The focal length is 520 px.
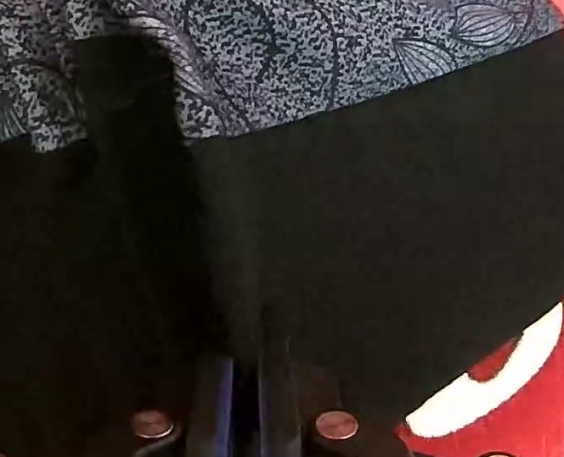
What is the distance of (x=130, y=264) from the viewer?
13.3 centimetres

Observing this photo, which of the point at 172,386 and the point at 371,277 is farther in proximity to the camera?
the point at 371,277

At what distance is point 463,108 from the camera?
0.195 meters

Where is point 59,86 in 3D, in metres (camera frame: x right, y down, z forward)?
(-0.060, -0.038, 0.128)

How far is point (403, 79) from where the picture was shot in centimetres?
17.7

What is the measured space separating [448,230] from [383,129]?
1.82 inches

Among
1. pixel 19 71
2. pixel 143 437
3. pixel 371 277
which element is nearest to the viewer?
pixel 143 437

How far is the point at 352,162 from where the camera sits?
0.554ft

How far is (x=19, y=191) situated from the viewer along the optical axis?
4.93 inches

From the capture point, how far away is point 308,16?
155 mm

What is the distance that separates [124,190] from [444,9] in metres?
0.140

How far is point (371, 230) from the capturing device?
0.564 ft

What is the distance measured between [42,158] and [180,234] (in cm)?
4.2

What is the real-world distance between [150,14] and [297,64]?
0.048 meters

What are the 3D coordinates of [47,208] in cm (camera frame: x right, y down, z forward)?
(-6.1, -0.5, 12.8)

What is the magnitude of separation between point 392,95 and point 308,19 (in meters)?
0.042

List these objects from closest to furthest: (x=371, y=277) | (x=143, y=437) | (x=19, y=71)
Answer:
(x=143, y=437), (x=19, y=71), (x=371, y=277)

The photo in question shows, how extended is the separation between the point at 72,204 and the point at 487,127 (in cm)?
16.0

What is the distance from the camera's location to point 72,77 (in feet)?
0.422

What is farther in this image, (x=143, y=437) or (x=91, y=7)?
(x=91, y=7)

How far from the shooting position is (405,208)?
0.180 meters

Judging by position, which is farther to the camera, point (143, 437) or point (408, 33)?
point (408, 33)

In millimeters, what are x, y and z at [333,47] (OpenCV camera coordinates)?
(17, -57, 160)
